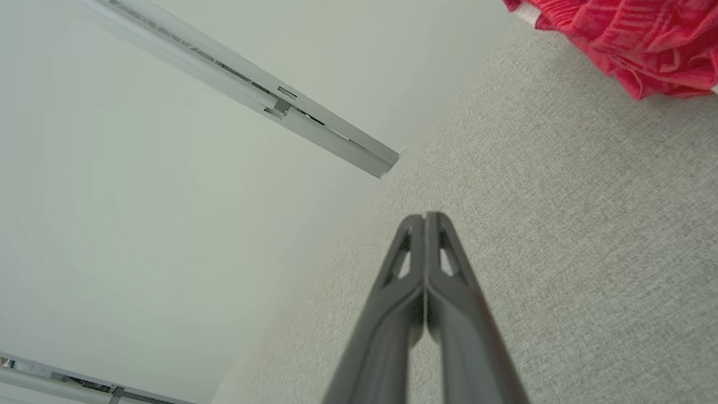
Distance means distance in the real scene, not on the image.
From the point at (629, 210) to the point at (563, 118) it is 3 in.
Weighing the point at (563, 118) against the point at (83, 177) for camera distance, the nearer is the point at (563, 118).
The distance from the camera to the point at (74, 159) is 34 in.
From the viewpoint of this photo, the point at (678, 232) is 6 in away.
